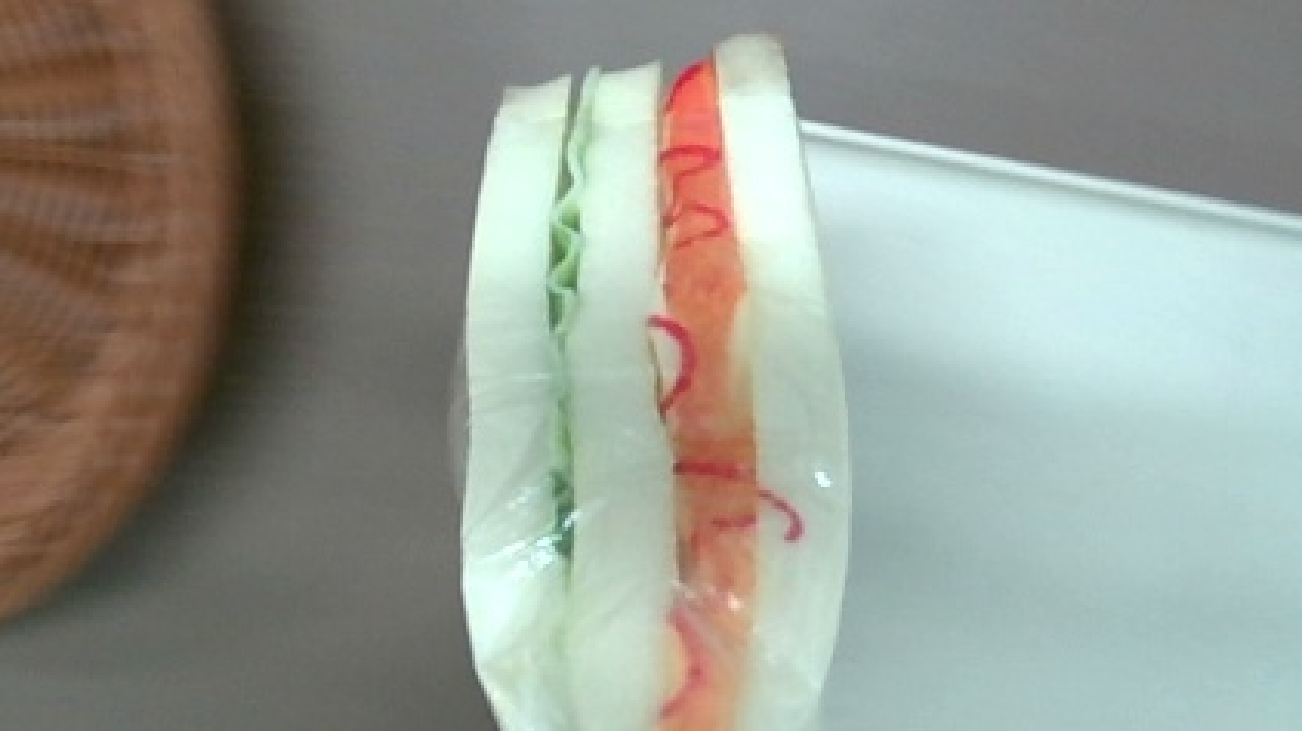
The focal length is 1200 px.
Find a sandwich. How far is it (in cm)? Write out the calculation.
Pixel: (643, 516)
Opposite edges: (464, 582), (843, 582)
Size in the image = 843 − 464 = 379 px
Physical size ≈ 4.6 cm
Depth = focal length × physical size ÷ size in the image = 1200 × 4.6 ÷ 379 = 14.6 cm
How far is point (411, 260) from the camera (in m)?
0.353
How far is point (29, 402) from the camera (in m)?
0.352
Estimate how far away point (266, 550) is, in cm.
37.6
